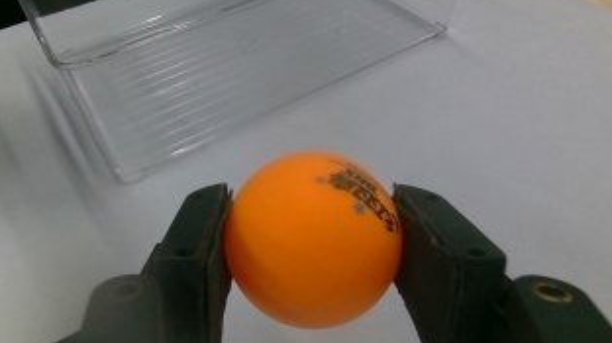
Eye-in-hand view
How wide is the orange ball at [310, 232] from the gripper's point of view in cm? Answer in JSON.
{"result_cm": 3.5}
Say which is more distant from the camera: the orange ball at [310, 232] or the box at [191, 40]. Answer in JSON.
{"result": "box"}
